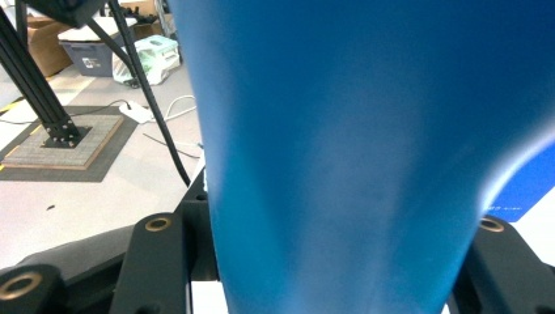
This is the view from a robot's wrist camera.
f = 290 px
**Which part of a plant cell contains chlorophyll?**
The chloroplasts

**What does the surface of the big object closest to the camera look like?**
Smooth and plain, without a pattern

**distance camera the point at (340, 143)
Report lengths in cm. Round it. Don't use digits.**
Four centimetres.

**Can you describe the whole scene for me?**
A large, smooth blue object fills much of the view, with dark gripper parts on both sides of it. Behind it is a pale floor with a black upright post on a base, some cables and a white power strip. Boxes, a storage bin and a plastic bag sit farther back.

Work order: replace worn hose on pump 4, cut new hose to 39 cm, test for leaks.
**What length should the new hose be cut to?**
39 cm

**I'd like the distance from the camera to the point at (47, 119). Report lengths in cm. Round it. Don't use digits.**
One hundred forty-two centimetres.

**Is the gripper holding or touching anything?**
A smooth blue object is between the gripper's dark jaws, though the contact points are hidden from view.

